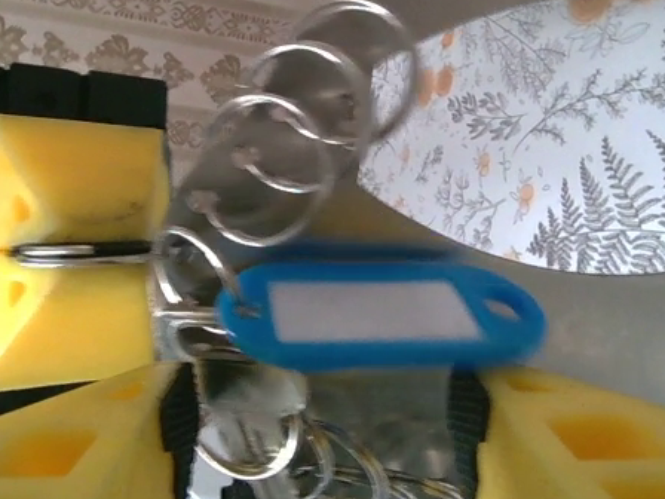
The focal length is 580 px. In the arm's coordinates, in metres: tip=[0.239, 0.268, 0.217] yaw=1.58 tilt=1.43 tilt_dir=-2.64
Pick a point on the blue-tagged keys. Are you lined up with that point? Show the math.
Blue-tagged keys: at (379, 324)
Going straight down, the gripper lands: right of the picture
Offset right in the picture: about 0.019 m (as if seen from straight overhead; perspective puts the point's pixel left of the landing spot)
Offset up in the picture: about 0.004 m
Picture right, in the arm's axes = (cos(yaw), sin(yaw)) = (cos(1.58), sin(1.58)) = (-0.009, 1.000)
Picture up, in the arm's axes = (-sin(yaw), cos(yaw)) = (-1.000, -0.009)
Move = offset right * picture right + offset up * picture up = 0.019 * (-0.009, 1.000) + 0.004 * (-1.000, -0.009) = (-0.004, 0.019) m
Goal = tip + move = (0.239, 0.268) + (-0.004, 0.019) = (0.235, 0.287) m
Distance to move = sqrt((-0.004)^2 + 0.019^2) = 0.019 m
Lined up (within 0.02 m)? 0.019 < 0.02, so yes
